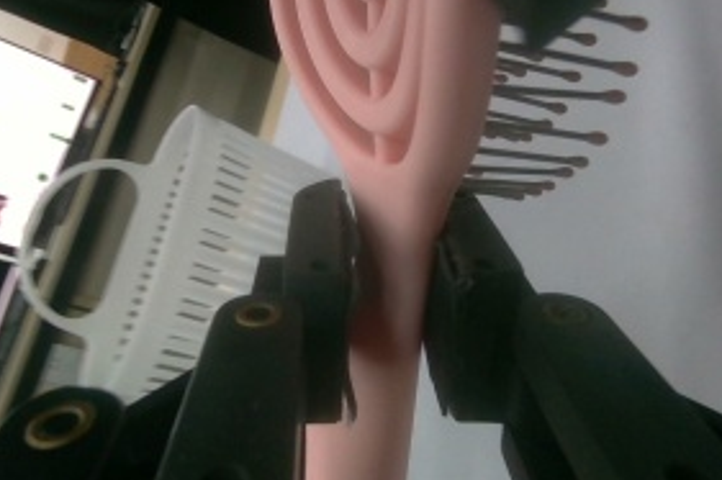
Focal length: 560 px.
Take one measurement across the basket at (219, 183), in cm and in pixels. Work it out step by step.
Real span ≈ 12.4 cm
Edges: (75, 334), (235, 129)
Span in pixels = √((235 − 75)² + (334 − 129)²) = 260 px
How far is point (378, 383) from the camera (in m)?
0.087
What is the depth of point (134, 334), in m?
0.203
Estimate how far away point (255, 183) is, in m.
0.236
